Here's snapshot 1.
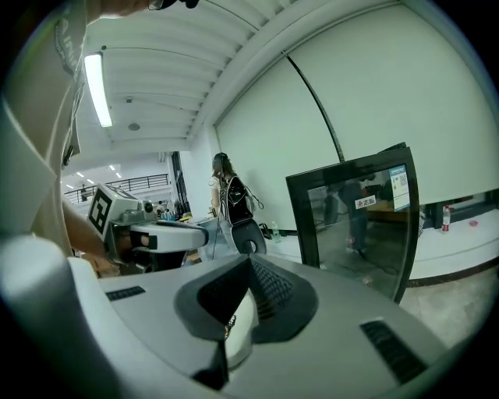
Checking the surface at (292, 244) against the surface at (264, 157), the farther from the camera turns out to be the surface at (264, 157).
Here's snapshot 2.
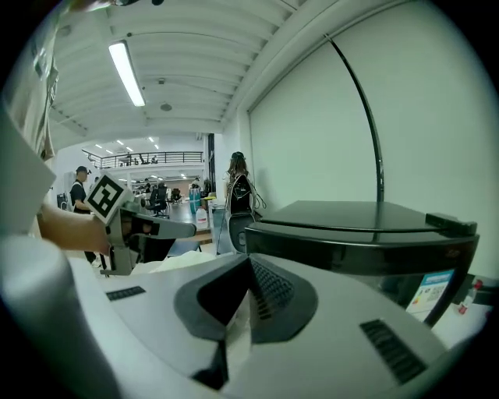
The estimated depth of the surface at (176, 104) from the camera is 1.77 m.
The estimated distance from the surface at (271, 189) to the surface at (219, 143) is 2.34 m.
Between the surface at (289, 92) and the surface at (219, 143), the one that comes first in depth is the surface at (289, 92).
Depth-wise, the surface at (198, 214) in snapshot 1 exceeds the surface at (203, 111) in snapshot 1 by 1.28 m.
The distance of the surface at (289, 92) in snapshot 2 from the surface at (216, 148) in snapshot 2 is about 2.86 m.
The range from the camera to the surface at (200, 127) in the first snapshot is 2.13 m.
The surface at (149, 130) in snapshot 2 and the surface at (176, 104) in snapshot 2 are 1.09 m apart.
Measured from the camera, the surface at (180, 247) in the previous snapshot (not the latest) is 0.14 m away.
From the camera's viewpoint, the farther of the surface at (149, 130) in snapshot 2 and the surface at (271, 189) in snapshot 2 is the surface at (149, 130) in snapshot 2.
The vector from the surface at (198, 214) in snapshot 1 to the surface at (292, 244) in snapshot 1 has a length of 2.69 m.
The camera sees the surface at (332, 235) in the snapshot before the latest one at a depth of 0.25 m.
